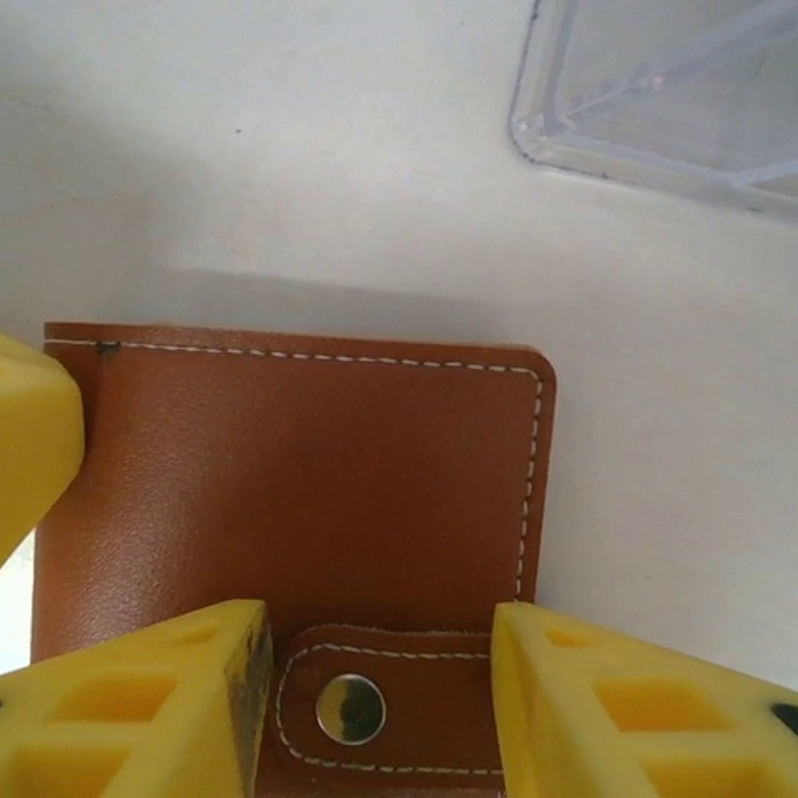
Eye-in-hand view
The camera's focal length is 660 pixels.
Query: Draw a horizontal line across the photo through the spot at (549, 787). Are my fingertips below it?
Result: No.
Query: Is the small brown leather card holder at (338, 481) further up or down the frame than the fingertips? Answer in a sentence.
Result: In the frame, the small brown leather card holder at (338, 481) appears further up.
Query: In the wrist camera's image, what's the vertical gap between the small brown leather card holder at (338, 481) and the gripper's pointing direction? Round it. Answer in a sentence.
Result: Nudge it 2 cm up.
